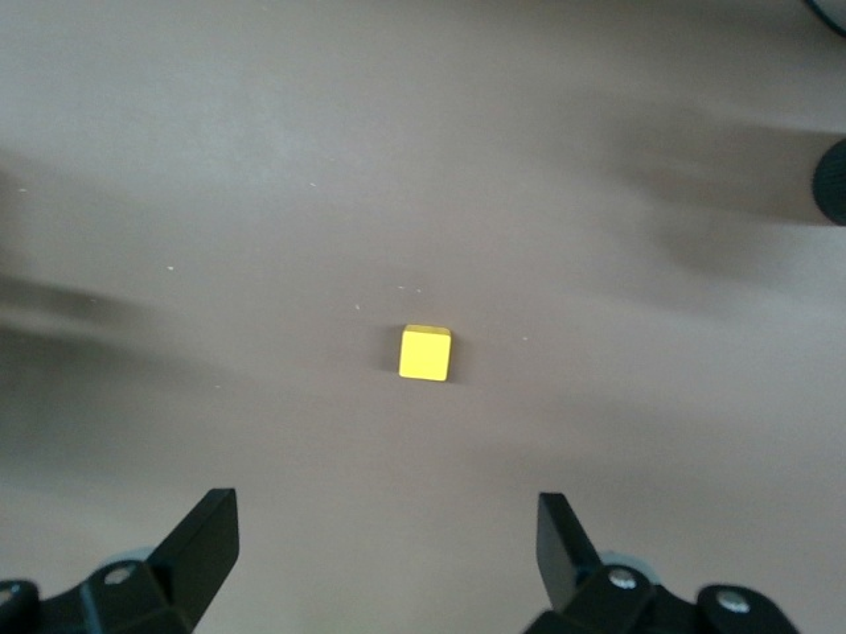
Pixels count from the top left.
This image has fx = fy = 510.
### How much more forward travel do the fingers need to be level with the yellow block? Tell me briefly.
Looks like 15 inches.

### Based on this wrist cam shot, is the yellow block left of where the TCP is now?
No.

